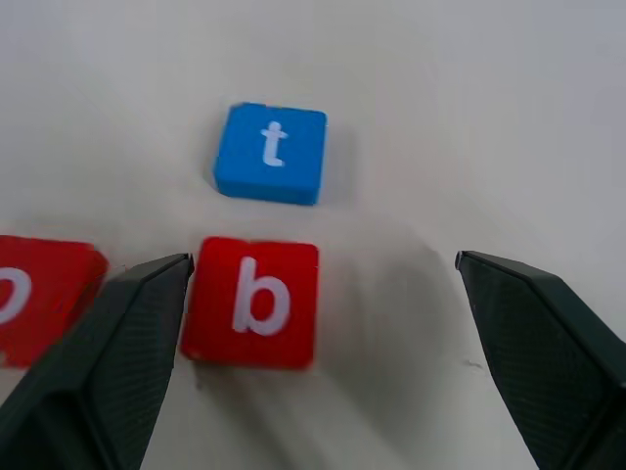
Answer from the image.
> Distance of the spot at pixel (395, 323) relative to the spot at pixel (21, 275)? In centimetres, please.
about 9.7 cm
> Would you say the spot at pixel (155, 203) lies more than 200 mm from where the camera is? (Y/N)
N
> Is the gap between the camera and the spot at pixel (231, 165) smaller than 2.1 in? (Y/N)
N
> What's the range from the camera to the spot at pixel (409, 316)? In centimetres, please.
about 10.6 cm
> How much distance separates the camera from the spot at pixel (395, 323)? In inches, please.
about 4.2 in
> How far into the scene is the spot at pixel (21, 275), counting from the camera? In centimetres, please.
about 9.4 cm
